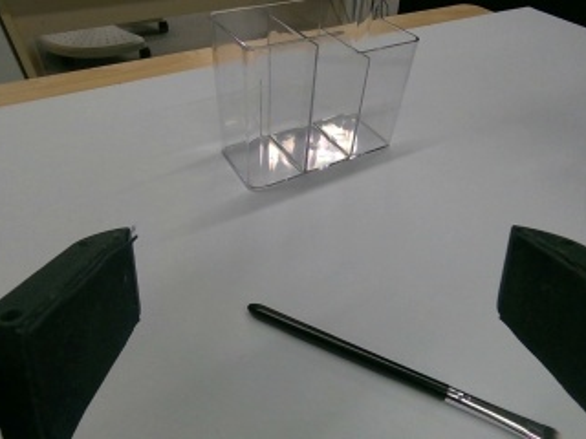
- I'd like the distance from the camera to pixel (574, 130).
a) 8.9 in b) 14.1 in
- b
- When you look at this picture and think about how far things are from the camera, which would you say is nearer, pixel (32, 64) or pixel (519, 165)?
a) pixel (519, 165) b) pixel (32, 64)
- a
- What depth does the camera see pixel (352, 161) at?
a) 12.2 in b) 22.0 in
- a
